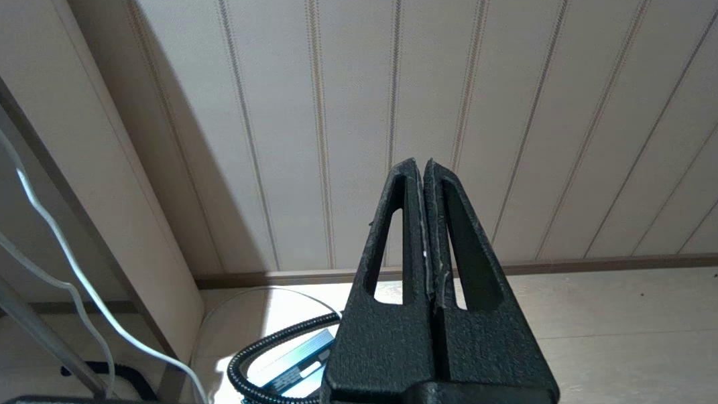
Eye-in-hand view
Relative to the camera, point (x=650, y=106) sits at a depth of 60.7 centimeters.
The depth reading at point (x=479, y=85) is 61.2 centimeters.
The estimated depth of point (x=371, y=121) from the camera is 67.5 centimeters.
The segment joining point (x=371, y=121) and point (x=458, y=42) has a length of 18.1 centimeters.
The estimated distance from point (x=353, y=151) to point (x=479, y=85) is 23.1 centimeters.
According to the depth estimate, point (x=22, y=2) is 46.8 centimeters from the camera.
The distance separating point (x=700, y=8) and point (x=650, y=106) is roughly 14.5 centimeters.
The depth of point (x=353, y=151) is 72.2 centimeters.
